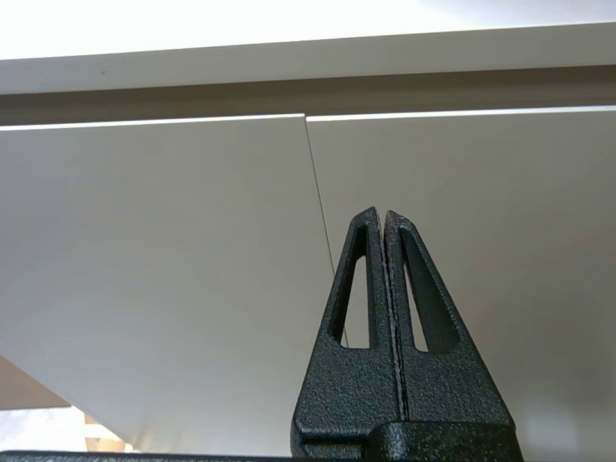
Operator: which one closer to camera, the point at [64, 249] or the point at [40, 174]? Answer in a sentence.
Robot: The nearer one is the point at [40, 174].
Operator: What distance separates the cabinet doors at [128, 257] from the camera? Tell me briefly.
Robot: Looks like 42.0 centimetres.
Operator: Find the distance between the point at [377, 58] and the camera. Answer in a sentence.
Robot: The point at [377, 58] sits about 24.9 centimetres away.
Operator: How far are the point at [40, 174] and the cabinet doors at [128, 257] from each other? Answer in a sentence.
Robot: I get 10.5 centimetres.
Operator: Let me know the depth of the point at [447, 187]. Tell me briefly.
Robot: Around 30.2 centimetres.
Operator: How far off is the point at [244, 324] from whoever took this picture? Tell me briefly.
Robot: Around 48.1 centimetres.
Operator: Checking: how far is the point at [534, 229] from my camera right now? Tell me briefly.
Robot: Looks like 31.6 centimetres.
